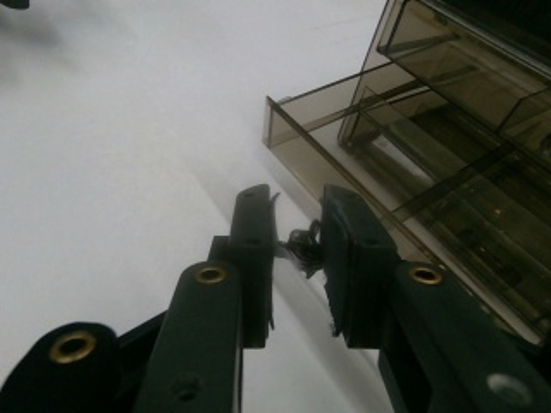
Find the distance between the spot at x=200, y=274 and the camera.
About 0.071 m.

How far away from the viewer does the spot at x=247, y=250 sit?
About 0.076 m.

The spot at x=169, y=140 or the spot at x=352, y=283, which one's closer?
The spot at x=352, y=283.

I need to know if the spot at x=193, y=384 is closer than 0.08 m to the camera.
Yes.

Farther one, the spot at x=107, y=250 or the spot at x=546, y=45?
The spot at x=107, y=250.

need distance the spot at x=107, y=250 to the spot at x=200, y=274
About 0.132 m.

